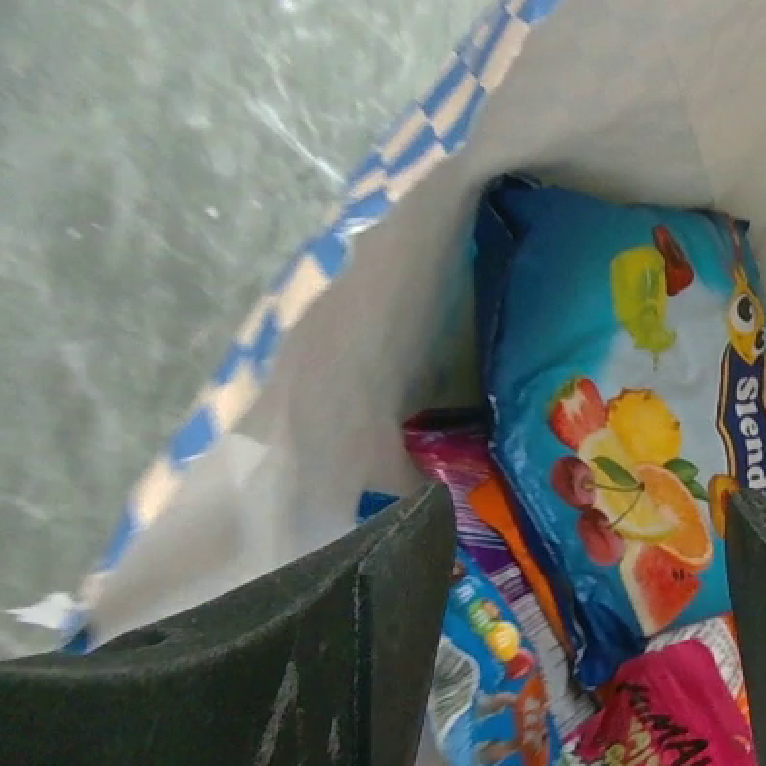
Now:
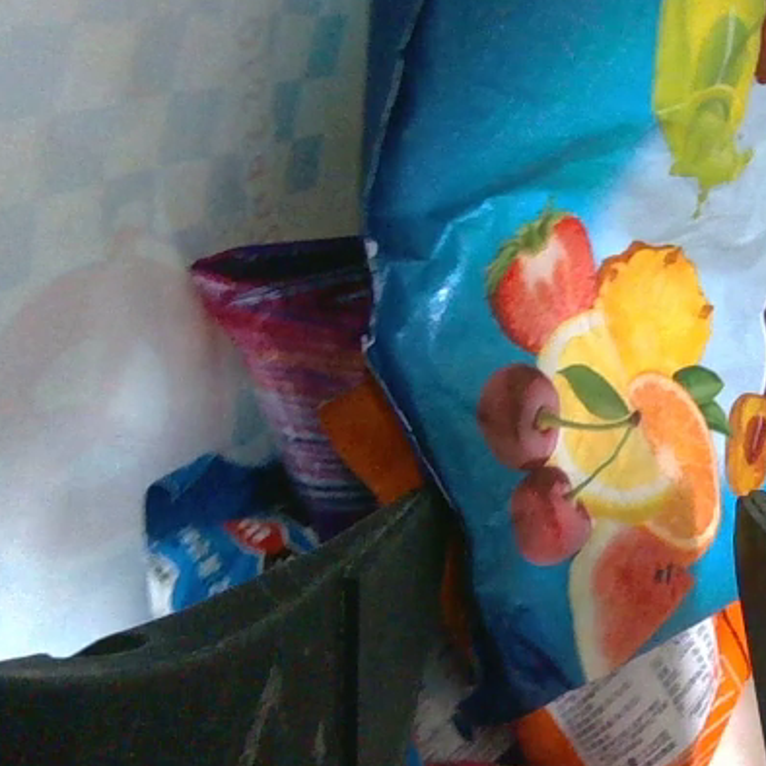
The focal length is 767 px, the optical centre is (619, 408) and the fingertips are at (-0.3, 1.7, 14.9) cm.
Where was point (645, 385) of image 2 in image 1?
[645, 469]
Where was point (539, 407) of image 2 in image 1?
[583, 477]
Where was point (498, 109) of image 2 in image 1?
[539, 328]
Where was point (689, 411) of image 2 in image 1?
[678, 486]
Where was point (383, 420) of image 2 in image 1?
[502, 495]
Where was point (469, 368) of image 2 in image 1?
[543, 459]
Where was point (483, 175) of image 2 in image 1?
[536, 361]
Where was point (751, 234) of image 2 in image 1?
[691, 376]
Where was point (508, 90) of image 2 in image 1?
[541, 318]
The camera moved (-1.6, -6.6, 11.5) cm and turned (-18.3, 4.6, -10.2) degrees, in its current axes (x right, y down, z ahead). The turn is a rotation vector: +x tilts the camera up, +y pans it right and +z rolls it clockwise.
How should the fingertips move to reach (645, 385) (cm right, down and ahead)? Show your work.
Match in image 1: (645, 469)
Lens distortion: small
Corrected for the turn = (645, 469) rotated by (18.3, -4.6, 10.2) degrees = (594, 220)
Shift in y = 220 − 385 = -165 px
Pixels from centre = 220 − 408 = -188 px
Depth = (focal length × move down − pixels from centre × move ahead) / shift = (767 × (-6.6) − (-188) × 11.5) / (-165) = (-5062.2 − (-2162)) / (-165) = -2900.2 / (-165) = 17.6 cm
Right of the camera = (x − centre x) × depth / focal length = (645 − 619) × 17.6 / 767 = 0.6 cm
Down from the camera = (y − centre y) × depth / focal length = (385 − 408) × 17.6 / 767 = -0.5 cm
From the fingertips = (right, down, depth) − fingertips = (0.6, -0.5, 17.6) − (-0.3, 1.7, 14.9) = (0.9, -2.2, 2.7) cm
Would the fingertips close on that exact spot? no
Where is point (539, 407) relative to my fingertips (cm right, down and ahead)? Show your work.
Match in image 1: (583, 477)
Lens distortion: small
Corrected for the turn = (583, 477) rotated by (18.3, -4.6, 10.2) degrees = (529, 216)
Shift in y = 216 − 407 = -191 px
Pixels from centre = 216 − 408 = -192 px
Depth = (focal length × move down − pixels from centre × move ahead) / shift = (767 × (-6.6) − (-192) × 11.5) / (-191) = (-5062.2 − (-2208)) / (-191) = -2854.2 / (-191) = 14.9 cm
Right of the camera = (x − centre x) × depth / focal length = (539 − 619) × 14.9 / 767 = -1.6 cm
Down from the camera = (y − centre y) × depth / focal length = (407 − 408) × 14.9 / 767 = 0.0 cm
From the fingertips = (right, down, depth) − fingertips = (-1.6, 0.0, 14.9) − (-0.3, 1.7, 14.9) = (-1.3, -1.7, 0.0) cm
Would the fingertips close on that exact spot? maybe
